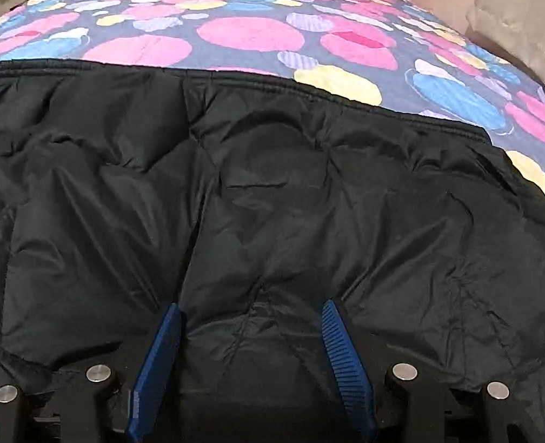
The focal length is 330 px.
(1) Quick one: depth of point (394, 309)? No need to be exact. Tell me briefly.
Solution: Depth: 12 centimeters.
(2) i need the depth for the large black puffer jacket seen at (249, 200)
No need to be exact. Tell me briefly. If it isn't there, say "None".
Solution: Approximately 14 centimeters.
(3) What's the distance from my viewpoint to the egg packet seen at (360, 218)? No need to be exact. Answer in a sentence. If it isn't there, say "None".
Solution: None
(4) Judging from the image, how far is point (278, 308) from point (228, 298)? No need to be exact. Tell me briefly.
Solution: 2 centimeters
